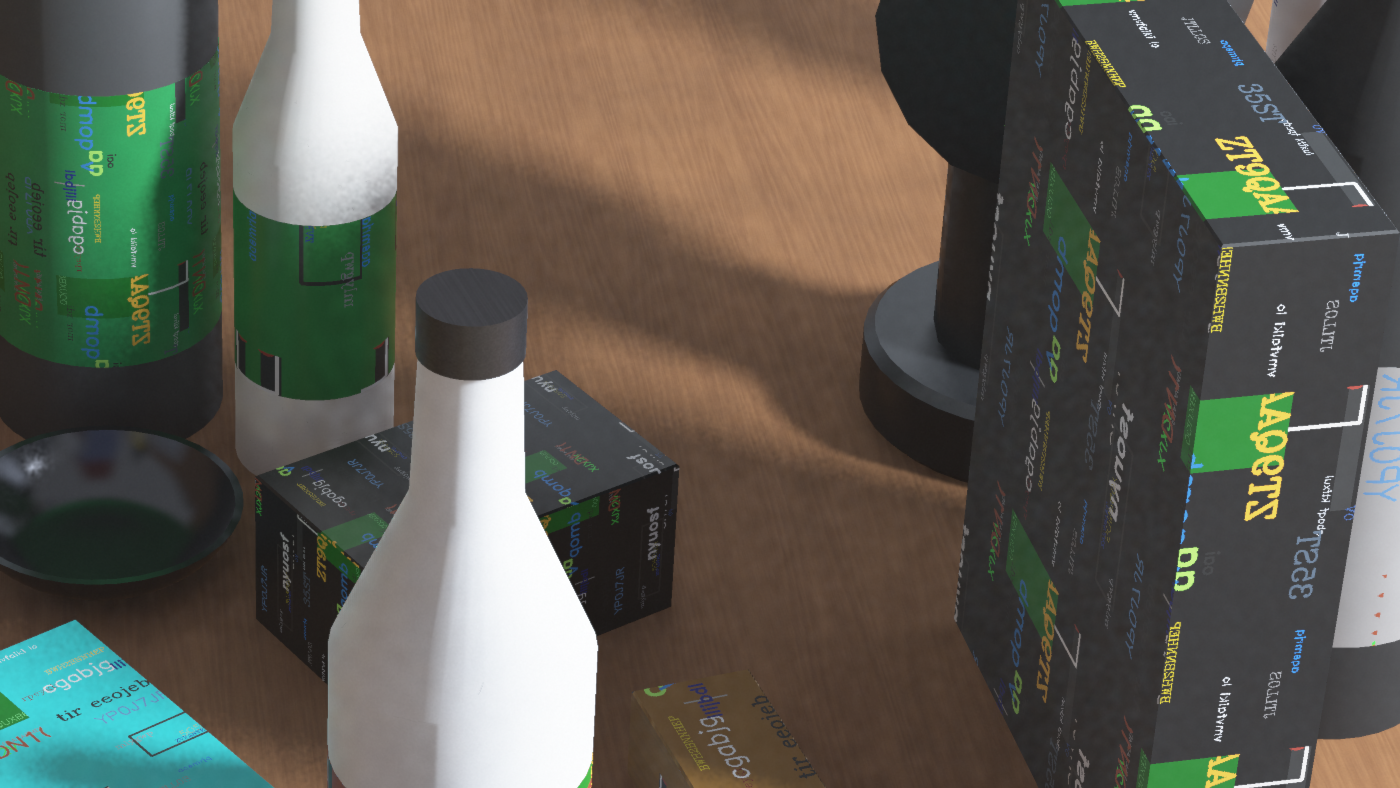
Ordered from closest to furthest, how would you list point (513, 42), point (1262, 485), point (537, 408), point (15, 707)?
1. point (1262, 485)
2. point (15, 707)
3. point (537, 408)
4. point (513, 42)

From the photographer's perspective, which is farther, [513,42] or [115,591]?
[513,42]

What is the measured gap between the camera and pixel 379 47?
74.00 inches

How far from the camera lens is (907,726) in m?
1.48

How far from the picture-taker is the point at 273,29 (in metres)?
1.50

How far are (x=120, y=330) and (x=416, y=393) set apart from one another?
0.45 meters

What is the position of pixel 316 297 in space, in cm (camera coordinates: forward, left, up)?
(153.6, 14.0, 3.5)

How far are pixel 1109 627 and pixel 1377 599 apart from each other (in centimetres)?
13.7

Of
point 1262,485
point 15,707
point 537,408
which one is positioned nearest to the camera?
point 1262,485

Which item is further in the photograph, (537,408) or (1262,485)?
(537,408)

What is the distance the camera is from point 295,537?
4.805 feet

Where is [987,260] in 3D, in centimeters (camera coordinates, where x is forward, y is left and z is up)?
(158.6, -10.8, 5.0)

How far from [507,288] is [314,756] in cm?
35.7

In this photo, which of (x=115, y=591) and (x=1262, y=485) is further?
(x=115, y=591)

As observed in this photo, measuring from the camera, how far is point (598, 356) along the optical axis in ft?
5.48

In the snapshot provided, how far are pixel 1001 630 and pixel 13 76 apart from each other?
0.41m

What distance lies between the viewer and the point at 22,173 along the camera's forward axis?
5.037ft

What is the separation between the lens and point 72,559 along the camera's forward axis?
5.016 feet

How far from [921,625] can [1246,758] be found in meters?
0.21

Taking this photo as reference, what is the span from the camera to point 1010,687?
4.827 ft

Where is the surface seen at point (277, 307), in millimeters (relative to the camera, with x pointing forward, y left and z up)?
(1541, 155, 32)

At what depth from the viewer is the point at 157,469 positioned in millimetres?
1563

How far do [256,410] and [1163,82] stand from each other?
417 millimetres
